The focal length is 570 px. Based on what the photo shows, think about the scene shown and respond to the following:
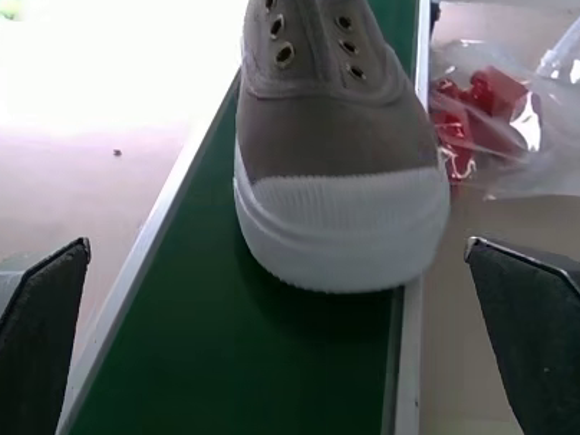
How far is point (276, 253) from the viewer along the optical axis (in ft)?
0.548

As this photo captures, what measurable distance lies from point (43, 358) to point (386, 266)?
109 millimetres

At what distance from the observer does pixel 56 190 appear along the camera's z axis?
32.0 cm

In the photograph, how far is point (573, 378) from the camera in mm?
77

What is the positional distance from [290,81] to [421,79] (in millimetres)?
113

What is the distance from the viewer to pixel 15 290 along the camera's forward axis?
7.1 centimetres

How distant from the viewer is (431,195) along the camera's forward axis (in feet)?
0.550

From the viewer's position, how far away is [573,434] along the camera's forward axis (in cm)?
7.6

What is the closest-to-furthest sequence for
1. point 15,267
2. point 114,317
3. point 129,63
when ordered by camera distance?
point 15,267
point 114,317
point 129,63

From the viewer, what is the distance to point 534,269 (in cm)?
8.7

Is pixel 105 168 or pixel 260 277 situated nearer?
pixel 260 277

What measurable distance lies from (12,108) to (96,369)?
1.003 feet

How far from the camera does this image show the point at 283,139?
17.1cm

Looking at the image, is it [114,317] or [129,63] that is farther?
[129,63]

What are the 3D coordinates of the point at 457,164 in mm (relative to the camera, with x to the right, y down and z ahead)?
(88, -28, 311)

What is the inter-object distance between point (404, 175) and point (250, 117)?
0.052m

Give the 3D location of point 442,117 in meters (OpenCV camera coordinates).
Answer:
(0.083, -0.055, 0.319)

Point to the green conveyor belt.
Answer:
[249, 429]
